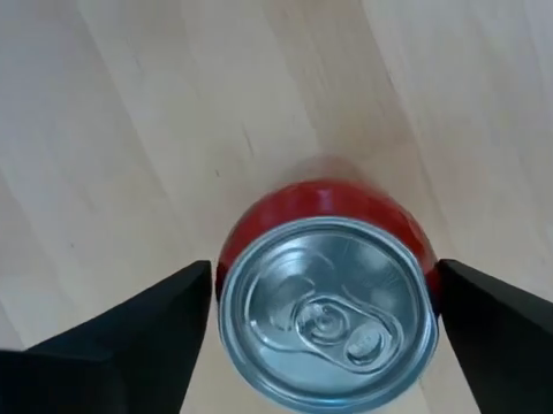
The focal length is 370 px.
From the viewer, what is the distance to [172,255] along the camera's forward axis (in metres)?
0.23

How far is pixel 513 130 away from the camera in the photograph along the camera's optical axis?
19.0 cm

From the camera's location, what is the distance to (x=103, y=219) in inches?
8.97

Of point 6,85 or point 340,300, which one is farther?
point 6,85

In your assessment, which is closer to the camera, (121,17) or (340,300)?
(340,300)

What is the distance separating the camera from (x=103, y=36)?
208 mm

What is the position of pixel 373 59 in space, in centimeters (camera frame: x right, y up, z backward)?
(5.0, 7.7, -19.3)

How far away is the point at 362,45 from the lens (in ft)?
0.63

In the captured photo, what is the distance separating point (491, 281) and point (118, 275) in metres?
0.21

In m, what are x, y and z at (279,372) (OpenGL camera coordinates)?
(0.001, -0.045, -0.101)

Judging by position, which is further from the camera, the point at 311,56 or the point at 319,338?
the point at 311,56

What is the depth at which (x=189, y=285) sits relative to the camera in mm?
87

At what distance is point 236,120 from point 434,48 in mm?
109

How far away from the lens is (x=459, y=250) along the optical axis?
0.20 m

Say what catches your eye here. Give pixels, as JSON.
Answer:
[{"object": "silver lid", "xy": [325, 316]}]

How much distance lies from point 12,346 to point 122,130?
0.17 metres

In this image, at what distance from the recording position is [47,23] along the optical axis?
8.31 inches

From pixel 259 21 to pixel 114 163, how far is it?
0.12m
